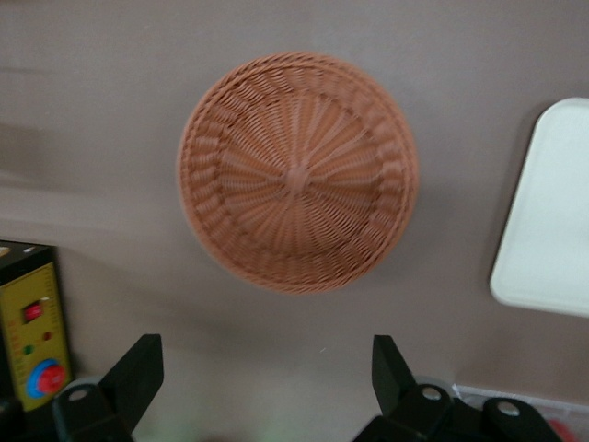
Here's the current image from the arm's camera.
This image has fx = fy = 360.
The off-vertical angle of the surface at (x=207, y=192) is 34°.
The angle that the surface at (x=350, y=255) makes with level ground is 60°.
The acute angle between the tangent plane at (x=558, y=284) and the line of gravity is 90°.
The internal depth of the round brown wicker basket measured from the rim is 4.9 cm.
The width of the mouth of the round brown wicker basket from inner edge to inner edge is 27.6 cm.
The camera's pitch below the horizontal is 72°.
